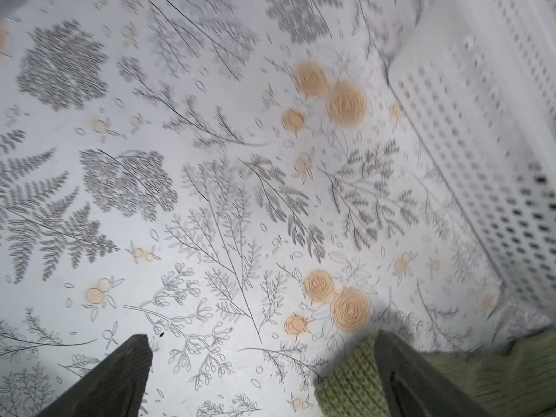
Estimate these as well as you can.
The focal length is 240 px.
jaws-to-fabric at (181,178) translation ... 2.5 inches left / 0.8 inches up / 4.8 inches forward.
